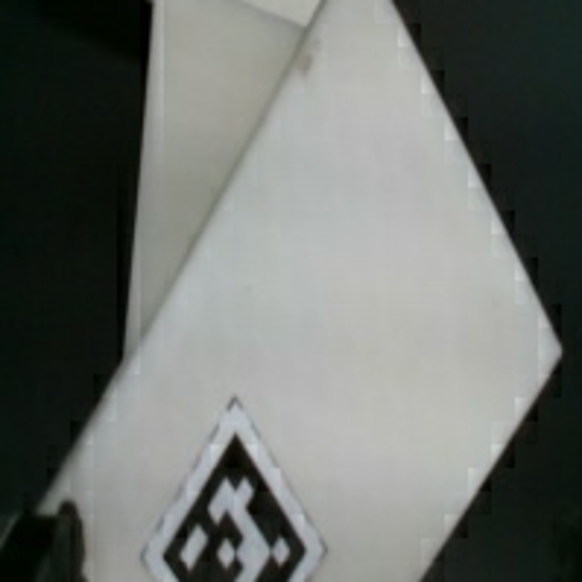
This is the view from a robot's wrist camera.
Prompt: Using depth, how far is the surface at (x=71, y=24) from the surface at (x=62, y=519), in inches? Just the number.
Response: 7.7

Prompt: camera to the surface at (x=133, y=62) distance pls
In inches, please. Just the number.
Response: 9.0

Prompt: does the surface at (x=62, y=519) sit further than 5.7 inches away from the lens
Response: no

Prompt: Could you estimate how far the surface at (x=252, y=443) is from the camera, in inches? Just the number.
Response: 3.3

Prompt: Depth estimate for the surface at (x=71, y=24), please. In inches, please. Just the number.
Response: 8.8

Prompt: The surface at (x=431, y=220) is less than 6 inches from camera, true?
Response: yes

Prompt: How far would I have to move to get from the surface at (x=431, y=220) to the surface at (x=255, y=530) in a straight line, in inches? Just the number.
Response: 1.7

